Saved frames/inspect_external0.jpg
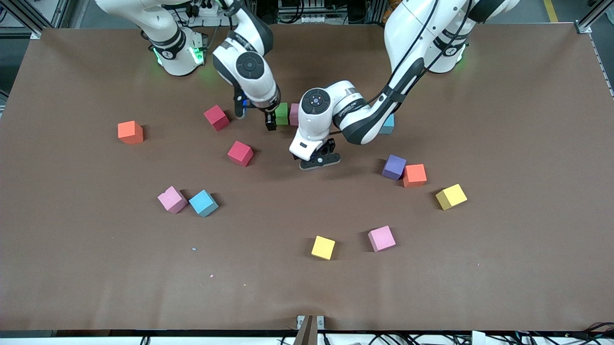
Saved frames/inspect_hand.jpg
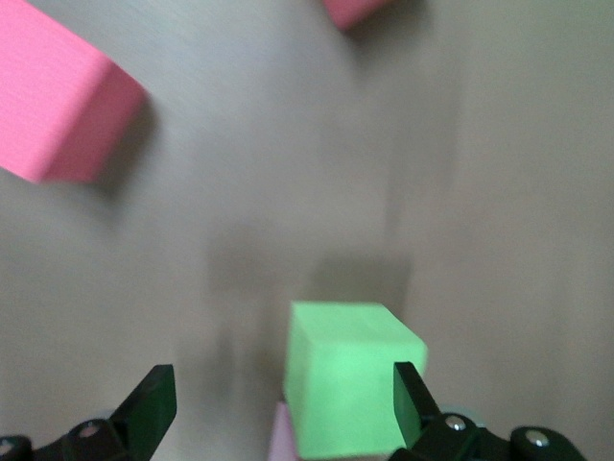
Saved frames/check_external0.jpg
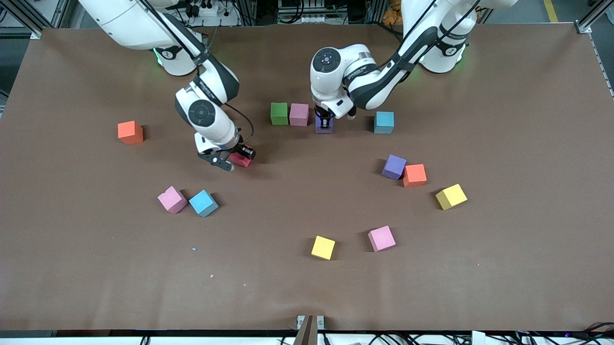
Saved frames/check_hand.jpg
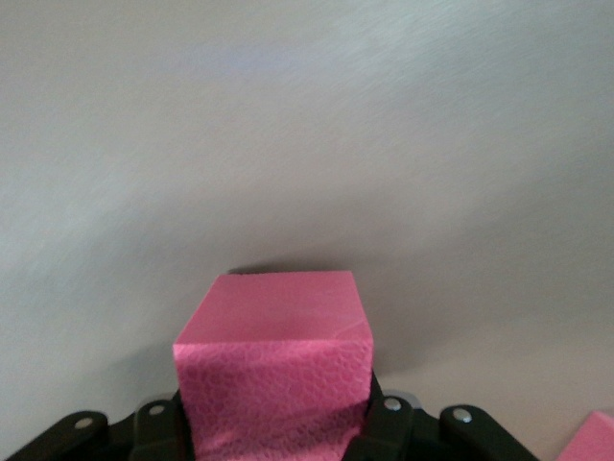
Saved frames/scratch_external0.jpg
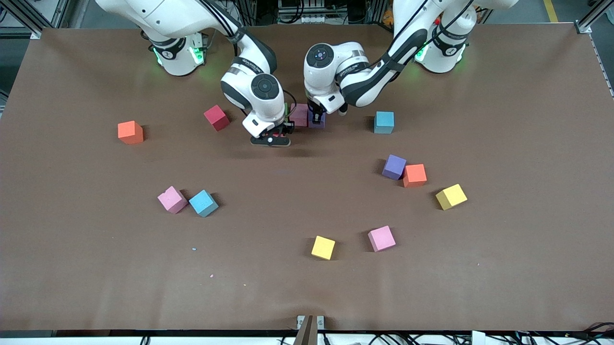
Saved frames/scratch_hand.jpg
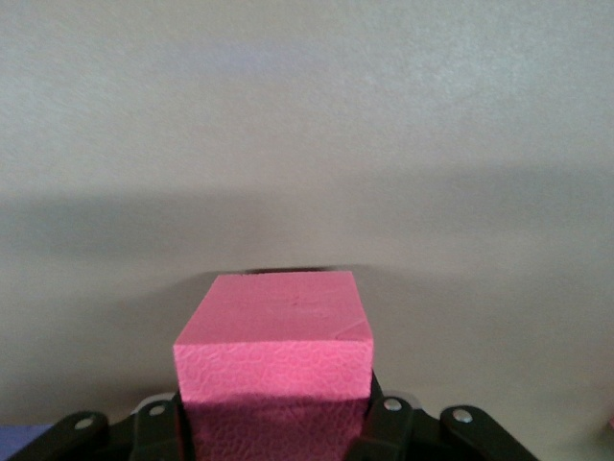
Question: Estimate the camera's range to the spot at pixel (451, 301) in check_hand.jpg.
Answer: 6.6 inches.

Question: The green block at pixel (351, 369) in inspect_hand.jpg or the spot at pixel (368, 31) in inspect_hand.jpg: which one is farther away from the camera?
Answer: The spot at pixel (368, 31) in inspect_hand.jpg.

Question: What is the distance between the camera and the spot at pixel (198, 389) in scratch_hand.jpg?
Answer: 4.3 inches.

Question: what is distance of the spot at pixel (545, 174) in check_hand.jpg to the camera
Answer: 6.1 inches.

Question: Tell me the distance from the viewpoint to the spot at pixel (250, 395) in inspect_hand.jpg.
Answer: 9.2 inches.

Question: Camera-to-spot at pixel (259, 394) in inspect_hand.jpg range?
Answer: 9.2 inches.

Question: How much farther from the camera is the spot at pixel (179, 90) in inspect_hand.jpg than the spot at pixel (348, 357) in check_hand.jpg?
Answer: 3.7 inches.

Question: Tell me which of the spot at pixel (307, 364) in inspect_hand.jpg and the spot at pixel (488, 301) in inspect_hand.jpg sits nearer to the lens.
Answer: The spot at pixel (307, 364) in inspect_hand.jpg.

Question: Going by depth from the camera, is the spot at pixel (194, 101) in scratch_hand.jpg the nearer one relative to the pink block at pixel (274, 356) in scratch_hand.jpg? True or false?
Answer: False.

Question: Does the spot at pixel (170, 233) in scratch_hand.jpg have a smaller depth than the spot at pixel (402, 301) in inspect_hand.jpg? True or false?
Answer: True.

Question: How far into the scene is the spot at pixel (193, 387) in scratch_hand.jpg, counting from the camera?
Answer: 4.3 inches.

